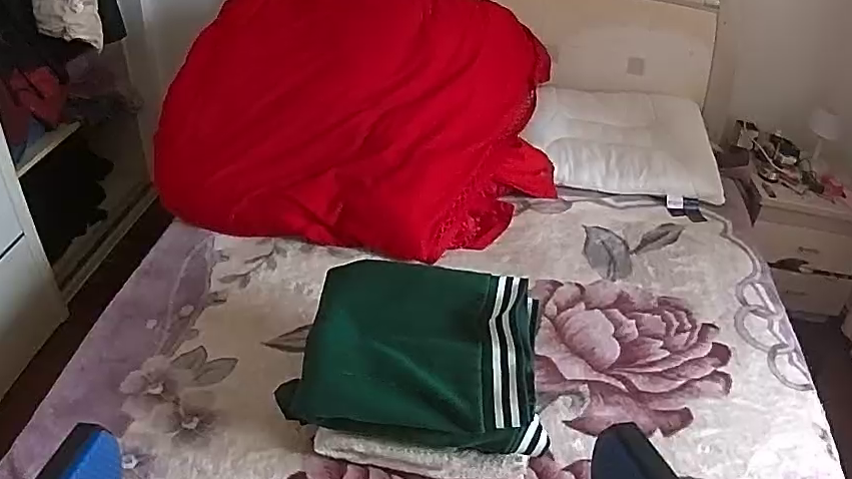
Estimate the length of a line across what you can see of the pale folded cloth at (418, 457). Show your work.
True span ≈ 36.6 cm
Endpoints: (313, 444), (524, 472)
Span in pixels = √((524 − 313)² + (472 − 444)²) = 213 px
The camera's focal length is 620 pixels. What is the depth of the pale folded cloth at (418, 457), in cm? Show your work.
Depth = focal length × true span / span in pixels = 620 × 36.6 / 213 = 106.5 cm
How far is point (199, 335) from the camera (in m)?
1.30
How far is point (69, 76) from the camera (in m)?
2.21
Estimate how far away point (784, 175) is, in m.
1.86
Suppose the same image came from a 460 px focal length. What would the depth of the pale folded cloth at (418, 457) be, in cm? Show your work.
Depth = focal length × true span / span in pixels = 460 × 36.6 / 213 = 79.0 cm
